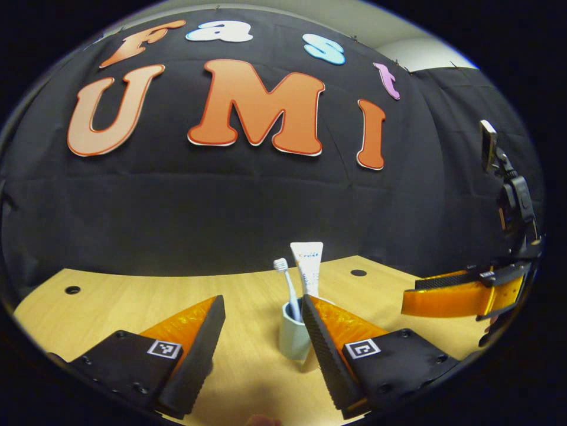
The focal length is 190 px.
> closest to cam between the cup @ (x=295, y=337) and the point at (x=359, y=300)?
The cup @ (x=295, y=337).
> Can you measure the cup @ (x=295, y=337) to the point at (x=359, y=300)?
About 28.7 centimetres.
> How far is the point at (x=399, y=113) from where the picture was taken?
About 74.5 centimetres.
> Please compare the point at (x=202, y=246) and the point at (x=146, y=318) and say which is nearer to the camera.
The point at (x=146, y=318).
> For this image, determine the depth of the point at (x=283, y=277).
About 56.1 centimetres.
